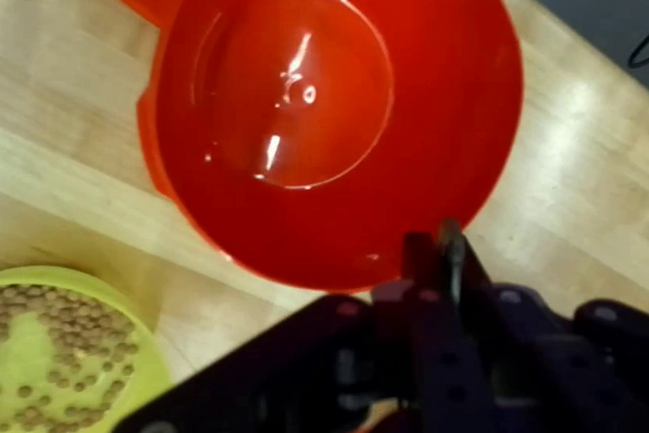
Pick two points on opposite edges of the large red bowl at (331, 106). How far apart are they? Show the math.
Real size ≈ 14.1 cm
Opposite edges: (138, 110), (519, 110)
Size in the image = 519 − 138 = 381 px
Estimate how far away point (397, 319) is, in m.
0.126
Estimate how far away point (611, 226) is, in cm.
35.6
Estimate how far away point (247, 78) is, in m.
0.264
